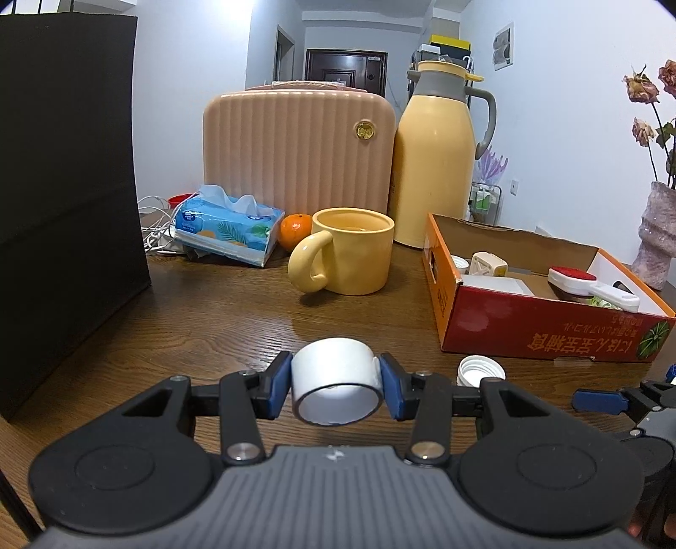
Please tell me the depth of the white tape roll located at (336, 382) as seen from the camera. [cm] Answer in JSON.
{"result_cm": 12.1}

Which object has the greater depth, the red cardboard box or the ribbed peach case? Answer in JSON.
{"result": "ribbed peach case"}

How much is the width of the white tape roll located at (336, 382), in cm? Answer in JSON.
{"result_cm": 3.8}

